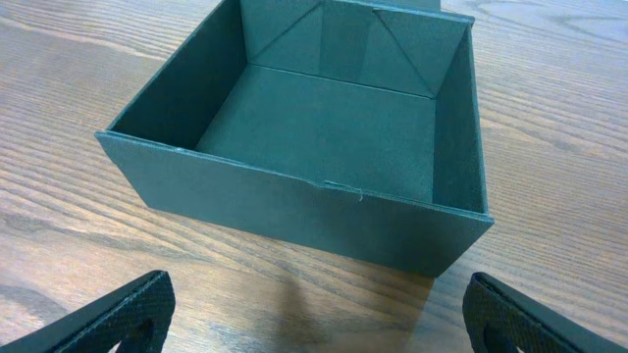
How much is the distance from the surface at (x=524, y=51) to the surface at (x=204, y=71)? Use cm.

My estimate is 35.4 centimeters.

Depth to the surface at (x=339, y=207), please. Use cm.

The camera is 15.9 centimeters from the surface at (x=339, y=207).

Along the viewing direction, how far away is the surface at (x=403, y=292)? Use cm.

It's about 20.0 centimeters away.

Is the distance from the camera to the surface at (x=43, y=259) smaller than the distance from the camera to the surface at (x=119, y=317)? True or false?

False

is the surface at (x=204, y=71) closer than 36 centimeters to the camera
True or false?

True

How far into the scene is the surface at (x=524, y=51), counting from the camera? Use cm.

I'd estimate 36.5 centimeters.

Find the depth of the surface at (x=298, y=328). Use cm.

I'd say 18.6 centimeters.

